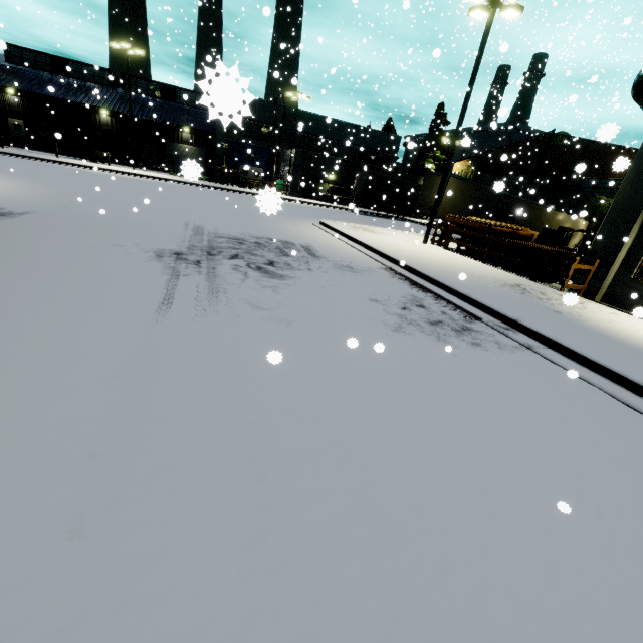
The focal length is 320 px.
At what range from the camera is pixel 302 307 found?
604 cm

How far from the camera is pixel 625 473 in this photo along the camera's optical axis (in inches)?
130

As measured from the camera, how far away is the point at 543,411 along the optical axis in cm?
413

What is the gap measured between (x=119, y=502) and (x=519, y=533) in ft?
9.55

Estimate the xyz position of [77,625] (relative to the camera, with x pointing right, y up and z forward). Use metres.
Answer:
(-1.20, -1.49, 1.58)

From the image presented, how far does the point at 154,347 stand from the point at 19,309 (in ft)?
6.49

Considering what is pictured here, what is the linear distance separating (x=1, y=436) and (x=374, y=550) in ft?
9.51

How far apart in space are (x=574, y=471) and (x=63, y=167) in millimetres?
33318

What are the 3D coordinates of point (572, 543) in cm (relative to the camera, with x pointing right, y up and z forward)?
(193, -170, 247)

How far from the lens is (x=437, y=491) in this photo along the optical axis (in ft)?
8.80

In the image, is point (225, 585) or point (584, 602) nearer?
point (225, 585)

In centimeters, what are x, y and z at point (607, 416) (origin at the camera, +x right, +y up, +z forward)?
(384, -128, 432)

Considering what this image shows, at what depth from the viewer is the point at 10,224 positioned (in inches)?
308

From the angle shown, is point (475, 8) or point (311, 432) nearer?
point (311, 432)

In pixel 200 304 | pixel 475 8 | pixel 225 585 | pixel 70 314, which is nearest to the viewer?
pixel 225 585

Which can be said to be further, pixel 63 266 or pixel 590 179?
pixel 590 179

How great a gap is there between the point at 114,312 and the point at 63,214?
7833 mm

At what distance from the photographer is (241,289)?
6.36m

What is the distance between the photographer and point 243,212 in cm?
1795

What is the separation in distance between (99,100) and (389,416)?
49.9m

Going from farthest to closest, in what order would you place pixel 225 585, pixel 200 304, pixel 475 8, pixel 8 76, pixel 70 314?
pixel 8 76 → pixel 475 8 → pixel 200 304 → pixel 70 314 → pixel 225 585

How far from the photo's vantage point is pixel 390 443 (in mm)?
3113

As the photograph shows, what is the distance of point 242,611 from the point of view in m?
1.74
